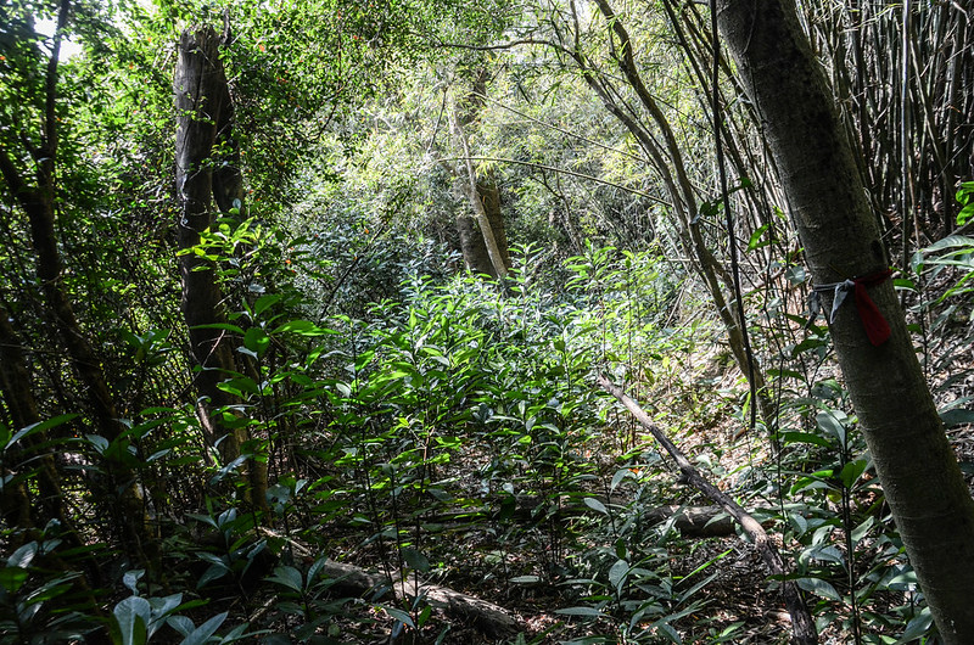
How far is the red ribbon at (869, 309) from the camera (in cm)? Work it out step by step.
Edge pixels: (876, 272), (875, 346)
Real span ~ 12.4 cm
Span in the image = sqrt((876 - 875)**2 + (346 - 272)**2) = 74 px
Focal length ~ 580 px
Depth = focal length * real span / span in the image = 580 * 12.4 / 74 = 97.2 cm
